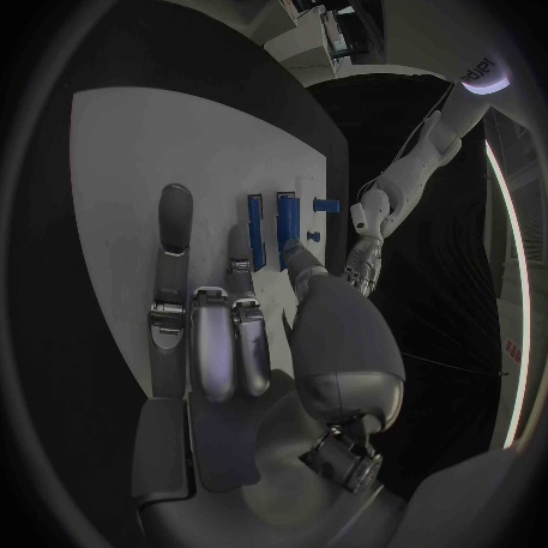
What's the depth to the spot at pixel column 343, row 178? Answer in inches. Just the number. 19.6
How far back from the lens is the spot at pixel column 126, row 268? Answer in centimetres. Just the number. 6.8
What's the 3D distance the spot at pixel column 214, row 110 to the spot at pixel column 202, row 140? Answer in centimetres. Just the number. 2.6
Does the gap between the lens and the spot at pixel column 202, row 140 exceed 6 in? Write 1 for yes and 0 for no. 0
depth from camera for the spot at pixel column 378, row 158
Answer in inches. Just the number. 36.5
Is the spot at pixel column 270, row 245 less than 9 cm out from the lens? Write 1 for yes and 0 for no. 0
